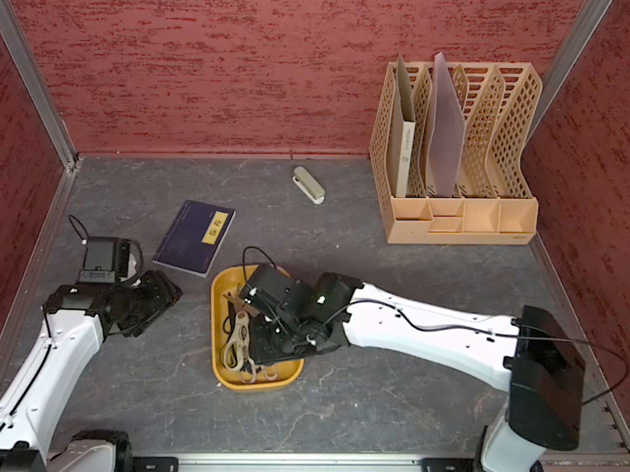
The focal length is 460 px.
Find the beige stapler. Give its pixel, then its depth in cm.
(302, 178), 114.8 cm
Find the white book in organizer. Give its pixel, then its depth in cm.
(404, 121), 88.0 cm
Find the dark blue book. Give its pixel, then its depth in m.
(191, 244), 1.046 m
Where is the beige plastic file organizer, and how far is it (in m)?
(447, 144), 1.074 m
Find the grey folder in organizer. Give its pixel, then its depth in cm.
(447, 142), 107.6 cm
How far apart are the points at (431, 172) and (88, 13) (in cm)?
90.5
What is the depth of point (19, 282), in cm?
104.6
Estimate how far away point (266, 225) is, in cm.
110.2
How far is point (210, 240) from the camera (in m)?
1.050
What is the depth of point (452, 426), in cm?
82.1
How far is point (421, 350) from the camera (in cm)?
50.6
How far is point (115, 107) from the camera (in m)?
1.146
